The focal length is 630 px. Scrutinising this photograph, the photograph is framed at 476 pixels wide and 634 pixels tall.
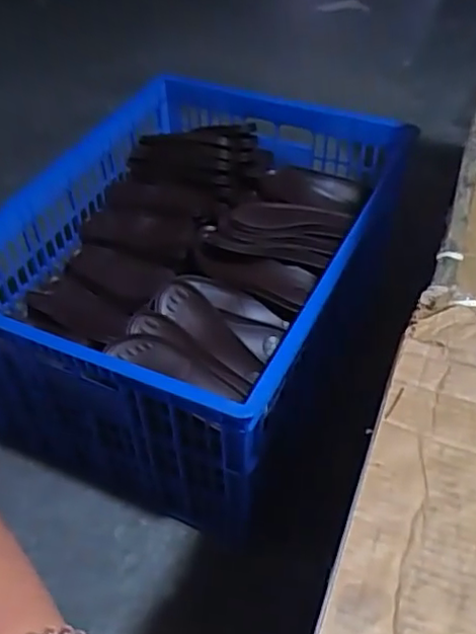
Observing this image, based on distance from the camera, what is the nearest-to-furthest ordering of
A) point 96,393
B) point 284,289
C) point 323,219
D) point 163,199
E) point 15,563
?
1. point 15,563
2. point 96,393
3. point 284,289
4. point 323,219
5. point 163,199

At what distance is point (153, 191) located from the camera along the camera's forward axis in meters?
1.390

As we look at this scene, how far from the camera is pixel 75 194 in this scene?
1.340m

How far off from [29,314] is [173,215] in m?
0.373

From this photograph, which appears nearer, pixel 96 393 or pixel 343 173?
pixel 96 393

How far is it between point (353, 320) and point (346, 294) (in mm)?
49

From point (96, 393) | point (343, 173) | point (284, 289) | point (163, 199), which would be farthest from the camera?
point (343, 173)

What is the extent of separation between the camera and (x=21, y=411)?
1.172m

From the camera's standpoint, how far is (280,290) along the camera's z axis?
110.4 centimetres

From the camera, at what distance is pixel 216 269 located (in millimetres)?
1124

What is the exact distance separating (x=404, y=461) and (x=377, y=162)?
1158 millimetres

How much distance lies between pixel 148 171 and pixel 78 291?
36.9 centimetres

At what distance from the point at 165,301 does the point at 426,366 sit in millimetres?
660

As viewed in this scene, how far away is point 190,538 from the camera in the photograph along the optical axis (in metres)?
1.156

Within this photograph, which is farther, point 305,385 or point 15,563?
point 305,385

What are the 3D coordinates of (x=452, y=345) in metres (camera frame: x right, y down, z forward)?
(0.143, 0.020, 0.427)

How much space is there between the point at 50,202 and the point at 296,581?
88.3 cm

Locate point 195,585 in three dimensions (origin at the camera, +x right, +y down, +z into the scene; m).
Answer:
(-0.076, 0.491, 1.115)

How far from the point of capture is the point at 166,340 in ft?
3.272

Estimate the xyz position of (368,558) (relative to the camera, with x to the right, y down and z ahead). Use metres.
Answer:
(0.070, 0.129, 0.332)

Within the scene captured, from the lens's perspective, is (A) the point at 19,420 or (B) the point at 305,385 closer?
(B) the point at 305,385

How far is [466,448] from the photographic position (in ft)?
1.249

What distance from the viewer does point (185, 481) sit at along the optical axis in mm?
1084
